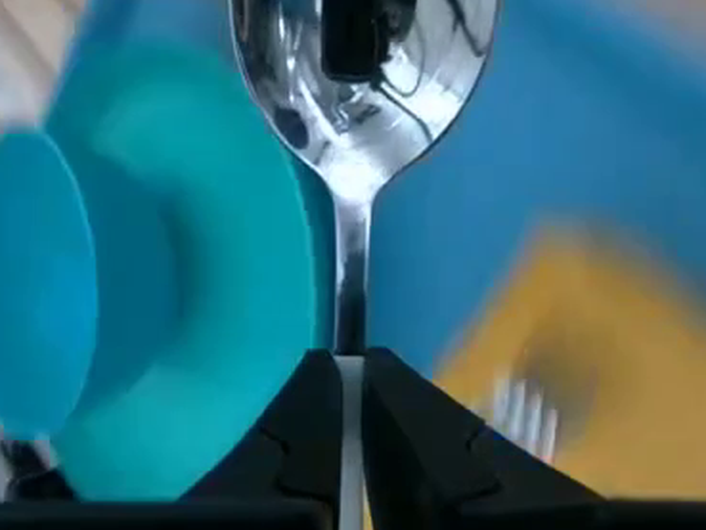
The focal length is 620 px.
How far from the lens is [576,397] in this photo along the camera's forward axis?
226 millimetres

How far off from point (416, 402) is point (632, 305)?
6.16 inches

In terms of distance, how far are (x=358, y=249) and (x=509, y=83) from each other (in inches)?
6.14

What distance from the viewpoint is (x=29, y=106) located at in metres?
0.452

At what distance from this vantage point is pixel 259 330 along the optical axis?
304mm

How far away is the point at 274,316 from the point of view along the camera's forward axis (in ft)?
0.971

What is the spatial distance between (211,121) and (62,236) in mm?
106

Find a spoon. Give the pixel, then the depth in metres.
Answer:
(360,35), 0.100 metres

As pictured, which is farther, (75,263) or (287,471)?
(75,263)

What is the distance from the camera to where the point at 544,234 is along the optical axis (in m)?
0.230

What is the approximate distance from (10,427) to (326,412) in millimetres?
283

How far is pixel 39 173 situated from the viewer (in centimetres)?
30.5

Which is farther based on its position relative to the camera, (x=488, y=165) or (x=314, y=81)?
(x=488, y=165)

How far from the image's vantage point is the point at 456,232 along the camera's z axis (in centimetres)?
25.0

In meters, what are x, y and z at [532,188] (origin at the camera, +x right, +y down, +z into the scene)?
(0.064, -0.028, 0.232)

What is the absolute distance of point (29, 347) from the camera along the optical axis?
32.2 cm

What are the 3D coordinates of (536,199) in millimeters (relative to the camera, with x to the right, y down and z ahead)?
(65, -23, 232)

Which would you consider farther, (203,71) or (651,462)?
(203,71)
